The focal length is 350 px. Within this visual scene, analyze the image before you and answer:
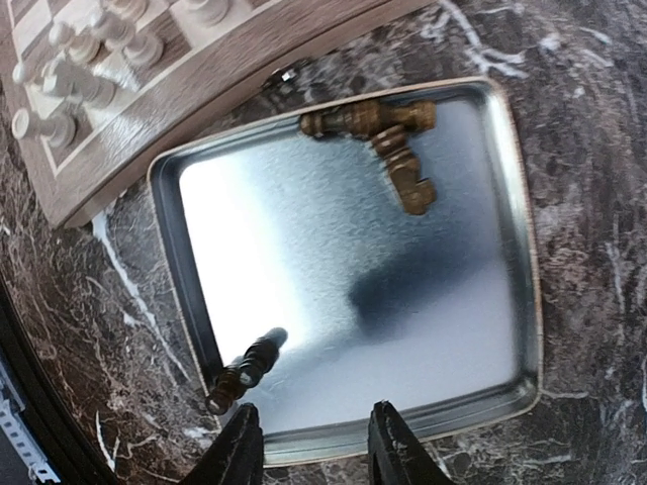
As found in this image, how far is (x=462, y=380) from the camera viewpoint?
0.16 meters

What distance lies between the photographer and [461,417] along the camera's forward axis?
16.1 cm

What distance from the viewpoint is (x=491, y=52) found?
0.14 meters

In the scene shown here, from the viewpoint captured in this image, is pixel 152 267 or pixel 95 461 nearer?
pixel 152 267

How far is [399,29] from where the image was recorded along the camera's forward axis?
0.14 meters

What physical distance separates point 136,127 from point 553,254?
209 millimetres

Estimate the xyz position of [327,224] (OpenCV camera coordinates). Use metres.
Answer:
(0.006, -0.008, 0.156)

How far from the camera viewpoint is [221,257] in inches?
6.39

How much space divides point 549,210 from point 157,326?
0.21 m

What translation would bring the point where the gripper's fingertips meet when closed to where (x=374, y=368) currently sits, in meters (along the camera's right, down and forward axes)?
(0.030, 0.010, 0.069)

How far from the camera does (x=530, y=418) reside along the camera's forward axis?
159 millimetres

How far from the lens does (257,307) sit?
16.4 cm

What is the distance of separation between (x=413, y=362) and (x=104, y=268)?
17.3 centimetres

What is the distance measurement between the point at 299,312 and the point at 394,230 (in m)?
0.06

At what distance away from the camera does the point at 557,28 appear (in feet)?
0.43

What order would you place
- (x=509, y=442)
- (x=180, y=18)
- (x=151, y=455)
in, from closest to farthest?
(x=180, y=18) → (x=509, y=442) → (x=151, y=455)

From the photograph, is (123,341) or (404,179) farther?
(123,341)

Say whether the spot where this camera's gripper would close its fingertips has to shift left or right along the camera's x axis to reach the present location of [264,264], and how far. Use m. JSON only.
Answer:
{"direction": "left", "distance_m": 0.024}

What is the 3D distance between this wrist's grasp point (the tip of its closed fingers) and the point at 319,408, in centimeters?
8.2

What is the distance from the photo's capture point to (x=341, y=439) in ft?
0.54

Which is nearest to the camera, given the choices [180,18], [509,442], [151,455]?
[180,18]

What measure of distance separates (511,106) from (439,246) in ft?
0.26

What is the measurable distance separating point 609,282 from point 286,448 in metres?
0.20

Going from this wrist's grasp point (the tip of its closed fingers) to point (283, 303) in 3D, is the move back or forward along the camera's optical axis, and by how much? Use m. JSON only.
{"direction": "forward", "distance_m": 0.069}

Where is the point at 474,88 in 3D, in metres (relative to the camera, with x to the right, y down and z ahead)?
(0.075, -0.072, 0.138)

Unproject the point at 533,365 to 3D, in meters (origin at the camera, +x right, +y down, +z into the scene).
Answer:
(0.117, 0.065, 0.152)
